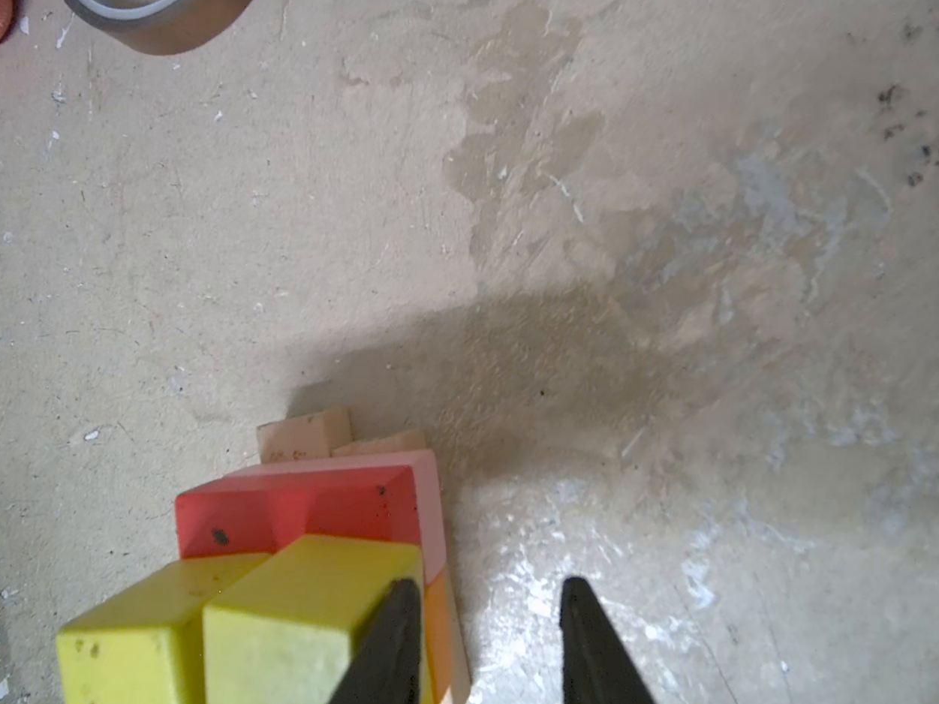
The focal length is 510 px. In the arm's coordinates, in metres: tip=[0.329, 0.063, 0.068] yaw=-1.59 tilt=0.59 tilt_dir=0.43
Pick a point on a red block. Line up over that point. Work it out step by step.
Red block: pixel (244, 513)
Going straight down, the gripper lands at: (534, 517)
Error right in the image ≈ -0.063 m
Error up in the image ≈ 0.009 m
Image right, in the arm's axes = (cos(yaw), sin(yaw)) = (cos(-1.59), sin(-1.59)) = (-0.019, -1.000)
Image up, in the arm's axes = (-sin(yaw), cos(yaw)) = (1.000, -0.019)
Move = error right × image right + error up × image up = -0.063 × (-0.019, -1.000) + 0.009 × (1.000, -0.019) = (0.010, 0.063) m
Goal = tip + move = (0.329, 0.063) + (0.010, 0.063) = (0.339, 0.126) m
Length of the move = √(0.010² + 0.063²) = 0.064 m
Lined up already (within 0.02 m)? 0.064 ≥ 0.02, so no
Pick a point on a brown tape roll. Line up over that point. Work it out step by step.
Brown tape roll: pixel (164, 28)
Going straight down, the gripper lands at: (534, 517)
Error right in the image ≈ -0.126 m
Error up in the image ≈ 0.150 m
Image right, in the arm's axes = (cos(yaw), sin(yaw)) = (cos(-1.59), sin(-1.59)) = (-0.019, -1.000)
Image up, in the arm's axes = (-sin(yaw), cos(yaw)) = (1.000, -0.019)
Move = error right × image right + error up × image up = -0.126 × (-0.019, -1.000) + 0.150 × (1.000, -0.019) = (0.152, 0.123) m
Goal = tip + move = (0.329, 0.063) + (0.152, 0.123) = (0.481, 0.186) m
Length of the move = √(0.152² + 0.123²) = 0.196 m
Lined up already (within 0.02 m)? 0.196 ≥ 0.02, so no
